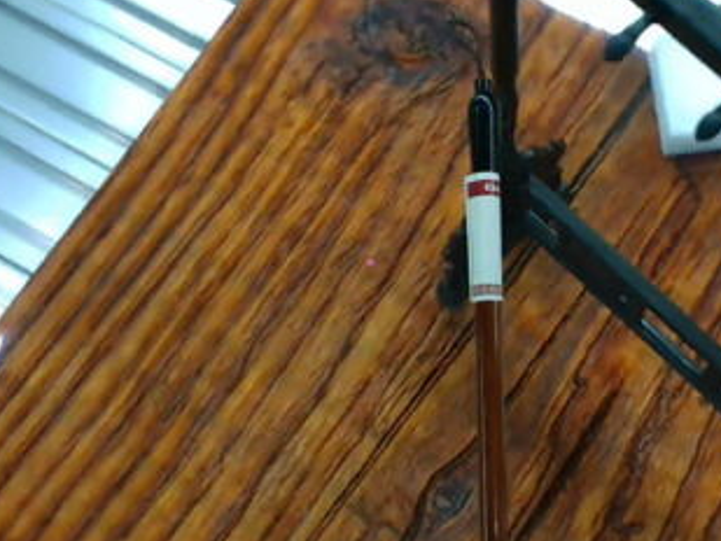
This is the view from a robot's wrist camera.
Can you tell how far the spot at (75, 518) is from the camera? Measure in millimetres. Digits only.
622
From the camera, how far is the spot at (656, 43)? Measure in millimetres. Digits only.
654
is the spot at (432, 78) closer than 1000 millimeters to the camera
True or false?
True.
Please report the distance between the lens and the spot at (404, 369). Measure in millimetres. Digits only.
628
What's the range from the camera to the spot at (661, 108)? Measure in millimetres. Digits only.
648
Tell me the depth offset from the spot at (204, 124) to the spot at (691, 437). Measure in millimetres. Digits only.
-99
